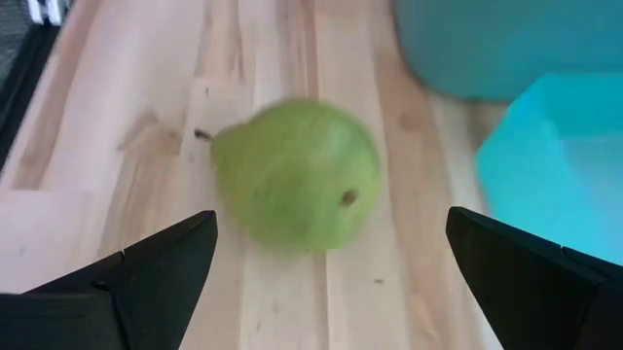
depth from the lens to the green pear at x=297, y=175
roughly 14.3 cm
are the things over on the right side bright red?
no, the things on the right are blue-green, not red.
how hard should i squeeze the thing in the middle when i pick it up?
gently, so it doesn't bruise
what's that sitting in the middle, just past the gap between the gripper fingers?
it's a green pear.
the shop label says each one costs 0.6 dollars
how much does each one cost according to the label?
0.6 dollars
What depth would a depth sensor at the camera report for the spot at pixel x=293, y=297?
roughly 17.2 cm
